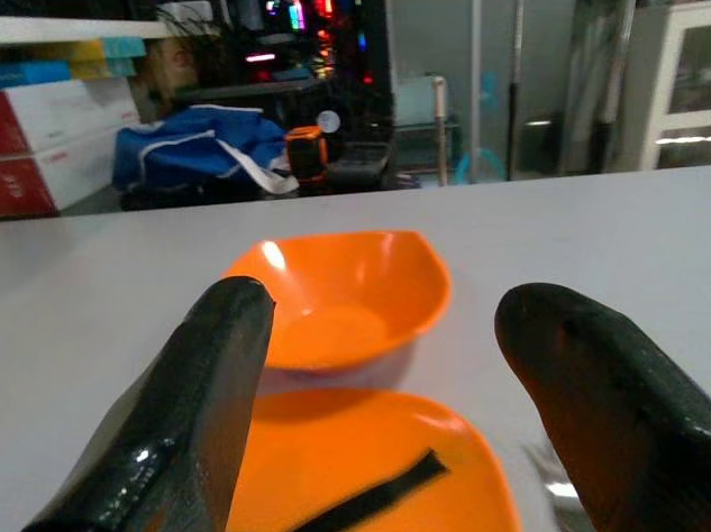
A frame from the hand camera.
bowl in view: yep
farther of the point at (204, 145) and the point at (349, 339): point at (204, 145)
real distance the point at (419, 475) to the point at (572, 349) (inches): 7.7
